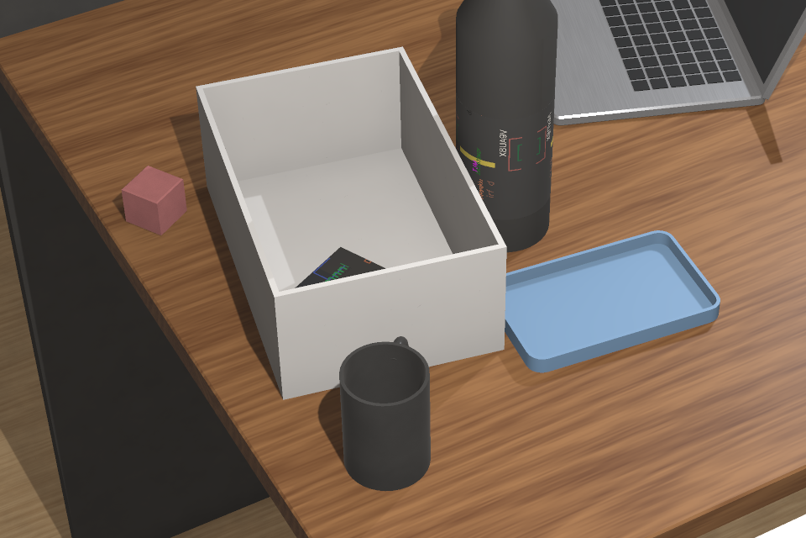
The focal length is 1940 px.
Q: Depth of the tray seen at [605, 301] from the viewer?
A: ~1.74 meters
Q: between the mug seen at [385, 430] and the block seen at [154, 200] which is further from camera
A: the block
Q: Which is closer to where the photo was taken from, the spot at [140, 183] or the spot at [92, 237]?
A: the spot at [140, 183]
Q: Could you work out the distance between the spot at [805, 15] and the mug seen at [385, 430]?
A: ~0.66 meters
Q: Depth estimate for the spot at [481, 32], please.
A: ~1.64 meters
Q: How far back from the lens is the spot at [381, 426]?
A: ~1.53 meters
